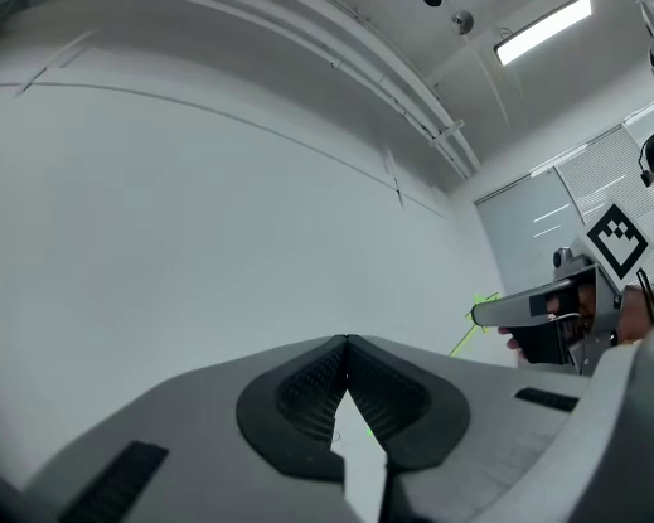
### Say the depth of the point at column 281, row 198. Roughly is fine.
Around 30 in

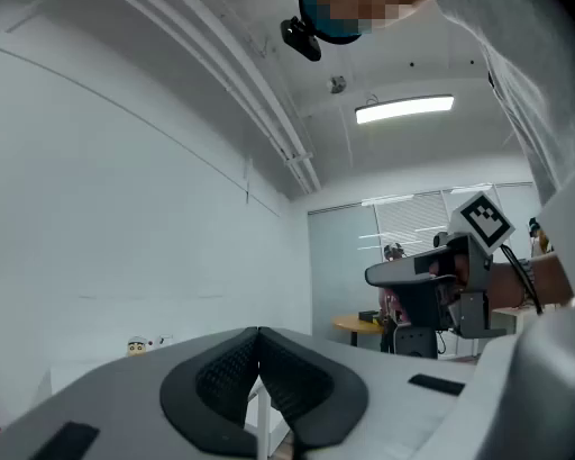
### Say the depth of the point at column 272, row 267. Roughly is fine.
Around 81 in

